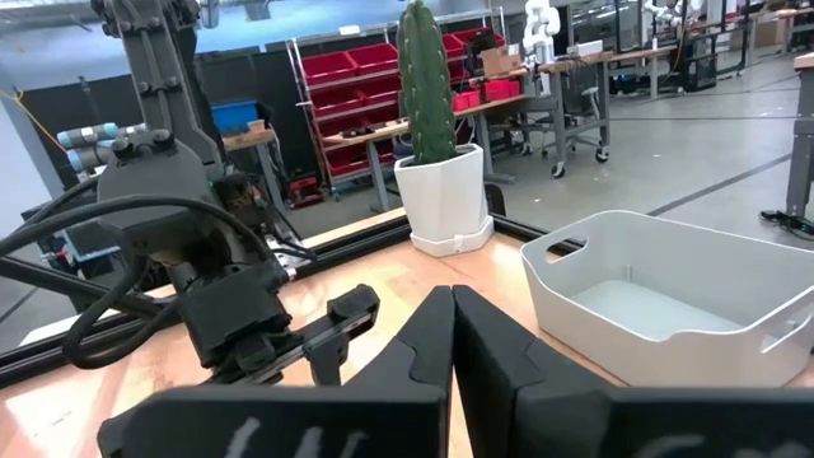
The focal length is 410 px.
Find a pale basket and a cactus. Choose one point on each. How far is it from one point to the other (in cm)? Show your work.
Pale basket: at (662, 305), depth ≈ 38.9 cm
Cactus: at (427, 89), depth ≈ 55.0 cm
Difference across the image ≈ 33.7 cm
Depth difference = 55.0 - 38.9 = 16.1 cm
Total distance = sqrt(difference across the image^2 + depth difference^2) = sqrt(33.7^2 + 16.1^2) = 37.3 cm
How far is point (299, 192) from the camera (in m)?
3.924
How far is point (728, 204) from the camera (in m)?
2.499
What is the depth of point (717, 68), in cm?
558.3
